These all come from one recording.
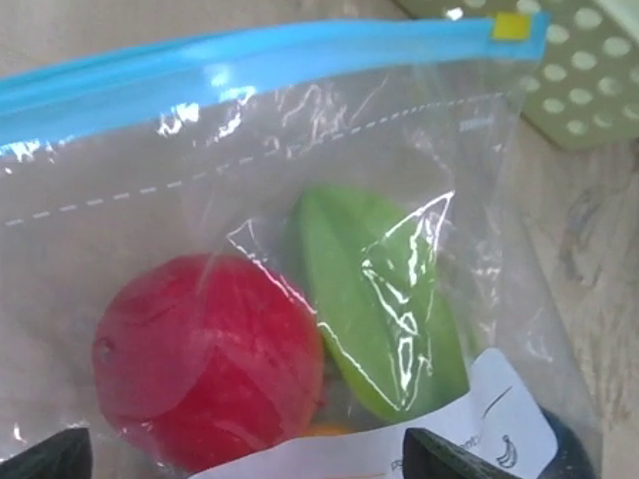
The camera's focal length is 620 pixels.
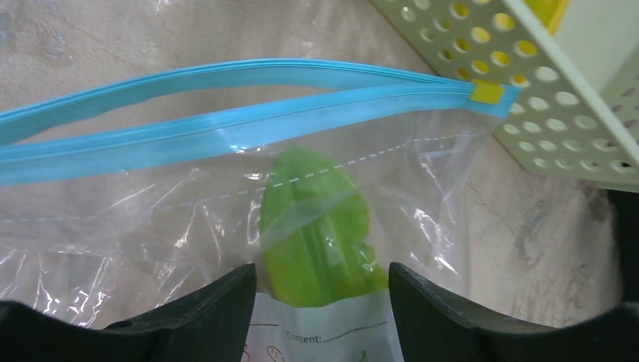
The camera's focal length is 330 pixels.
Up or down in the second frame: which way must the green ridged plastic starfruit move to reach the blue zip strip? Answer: up
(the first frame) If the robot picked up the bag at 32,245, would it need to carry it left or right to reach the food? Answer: right
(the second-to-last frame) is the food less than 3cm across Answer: no
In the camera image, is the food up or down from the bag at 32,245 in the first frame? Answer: down
